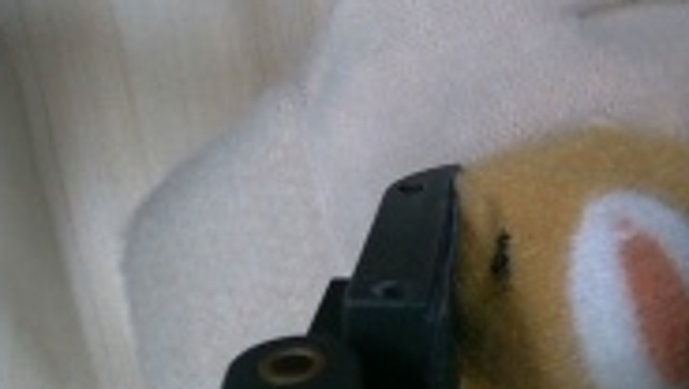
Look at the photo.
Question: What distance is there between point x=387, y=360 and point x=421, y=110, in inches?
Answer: ~1.6 inches

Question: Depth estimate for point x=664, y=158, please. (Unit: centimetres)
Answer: ~8.0 centimetres

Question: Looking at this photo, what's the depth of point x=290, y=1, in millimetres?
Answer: ~206 millimetres

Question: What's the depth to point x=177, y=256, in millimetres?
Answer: ~138 millimetres

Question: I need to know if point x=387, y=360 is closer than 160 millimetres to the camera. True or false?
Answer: true

